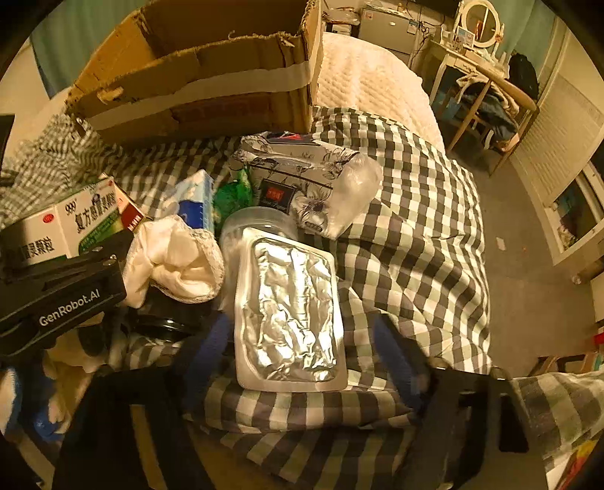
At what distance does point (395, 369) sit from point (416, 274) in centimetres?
10.1

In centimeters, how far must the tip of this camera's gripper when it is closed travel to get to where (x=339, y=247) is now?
6.2

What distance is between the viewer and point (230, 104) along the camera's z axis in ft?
0.605

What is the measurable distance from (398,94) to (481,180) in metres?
1.445

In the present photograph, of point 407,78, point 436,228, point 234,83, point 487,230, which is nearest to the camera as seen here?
point 234,83

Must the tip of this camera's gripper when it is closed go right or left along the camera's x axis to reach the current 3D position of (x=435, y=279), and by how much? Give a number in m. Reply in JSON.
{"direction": "right", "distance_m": 0.104}

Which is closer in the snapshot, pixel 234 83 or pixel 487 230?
pixel 234 83

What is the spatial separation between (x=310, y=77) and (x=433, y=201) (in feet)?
0.525

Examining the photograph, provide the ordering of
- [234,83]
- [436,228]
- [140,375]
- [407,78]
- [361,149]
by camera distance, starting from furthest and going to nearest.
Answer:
[407,78] > [361,149] > [436,228] > [234,83] > [140,375]

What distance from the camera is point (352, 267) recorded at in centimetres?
16.2

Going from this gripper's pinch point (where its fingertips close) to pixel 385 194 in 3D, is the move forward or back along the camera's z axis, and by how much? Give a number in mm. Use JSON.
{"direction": "forward", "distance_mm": 64}

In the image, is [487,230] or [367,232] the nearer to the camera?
[367,232]

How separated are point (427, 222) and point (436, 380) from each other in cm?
15.6

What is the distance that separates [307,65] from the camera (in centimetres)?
14.0

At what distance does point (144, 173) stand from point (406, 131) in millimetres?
300

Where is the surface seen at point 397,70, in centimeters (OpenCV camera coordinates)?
(14.9, -28.7, 26.0)

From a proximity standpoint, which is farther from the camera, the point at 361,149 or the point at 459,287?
the point at 361,149

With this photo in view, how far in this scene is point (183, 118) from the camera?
0.196 metres

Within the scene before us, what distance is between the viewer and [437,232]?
18.3 centimetres

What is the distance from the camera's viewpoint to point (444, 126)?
1395 millimetres

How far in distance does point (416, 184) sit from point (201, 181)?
0.193 m

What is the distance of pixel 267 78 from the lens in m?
0.150

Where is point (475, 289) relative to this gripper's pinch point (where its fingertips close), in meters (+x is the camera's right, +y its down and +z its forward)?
(0.147, -0.004, 0.029)

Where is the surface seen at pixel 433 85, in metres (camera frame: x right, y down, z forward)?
(0.932, -1.191, 1.144)

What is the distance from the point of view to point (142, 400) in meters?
0.049

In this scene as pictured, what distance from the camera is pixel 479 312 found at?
0.509 ft

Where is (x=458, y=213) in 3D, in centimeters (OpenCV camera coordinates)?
(15.3, -3.9, 19.0)
